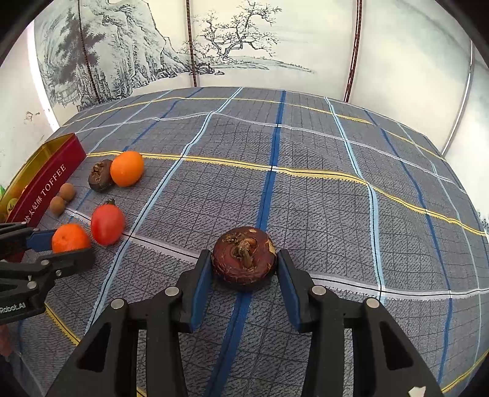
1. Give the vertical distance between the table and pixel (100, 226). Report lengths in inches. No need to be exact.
Pixel (100, 226) is 1 inch above the table.
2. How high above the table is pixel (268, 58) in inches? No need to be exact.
Measured up from the table, pixel (268, 58) is at 3 inches.
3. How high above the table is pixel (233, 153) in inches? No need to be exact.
Pixel (233, 153) is 0 inches above the table.
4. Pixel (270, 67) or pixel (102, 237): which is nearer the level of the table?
Of pixel (270, 67) and pixel (102, 237), pixel (102, 237) is lower.
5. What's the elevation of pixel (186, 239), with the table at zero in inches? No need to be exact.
Pixel (186, 239) is 0 inches above the table.
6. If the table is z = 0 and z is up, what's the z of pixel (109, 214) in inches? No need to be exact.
Measured up from the table, pixel (109, 214) is at 1 inch.
